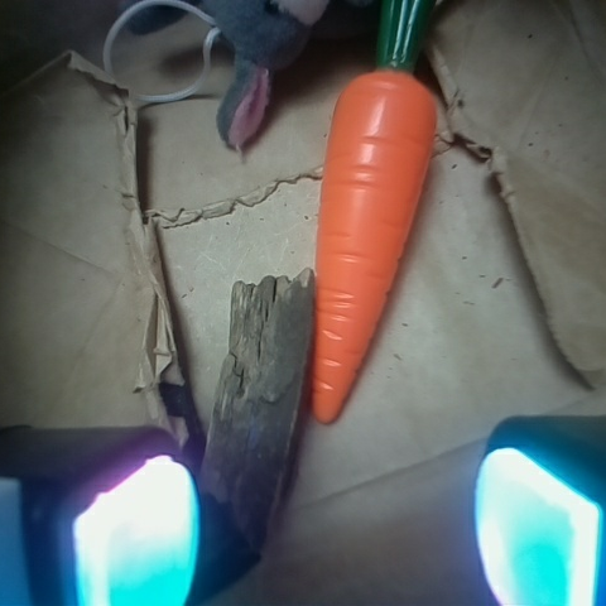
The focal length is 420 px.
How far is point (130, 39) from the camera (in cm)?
13.5
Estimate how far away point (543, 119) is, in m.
0.126
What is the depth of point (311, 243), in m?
0.126
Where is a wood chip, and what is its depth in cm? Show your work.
Pixel: (261, 399)
Edge pixels: (236, 525), (279, 277)
Size in the image = √((279 − 236)² + (525 − 277)²) = 252 px
Actual size ≈ 6.6 cm
Depth = focal length × actual size / size in the image = 420 × 6.6 / 252 = 11.0 cm
